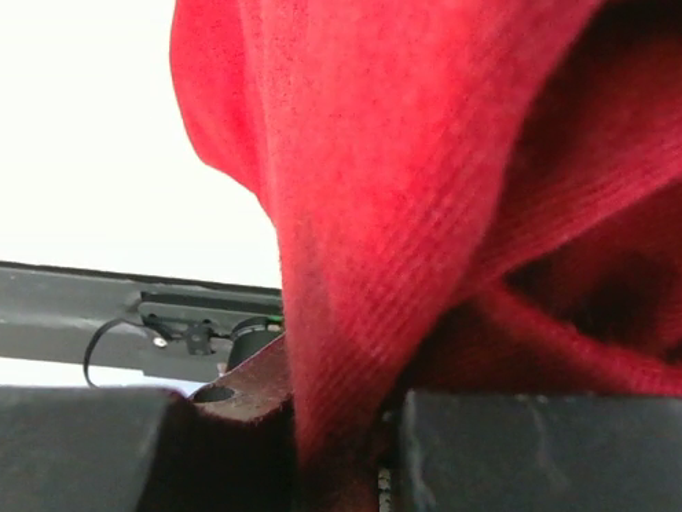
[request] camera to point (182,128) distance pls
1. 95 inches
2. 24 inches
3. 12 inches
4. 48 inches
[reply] 3
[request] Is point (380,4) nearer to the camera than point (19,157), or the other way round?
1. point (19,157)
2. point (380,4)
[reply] 2
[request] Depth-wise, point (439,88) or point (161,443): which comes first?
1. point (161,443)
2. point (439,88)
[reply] 1
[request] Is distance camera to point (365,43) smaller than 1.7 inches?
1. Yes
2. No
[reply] 2
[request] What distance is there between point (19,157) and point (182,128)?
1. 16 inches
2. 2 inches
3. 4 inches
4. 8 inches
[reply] 3
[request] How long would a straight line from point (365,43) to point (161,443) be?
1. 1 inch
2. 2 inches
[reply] 2
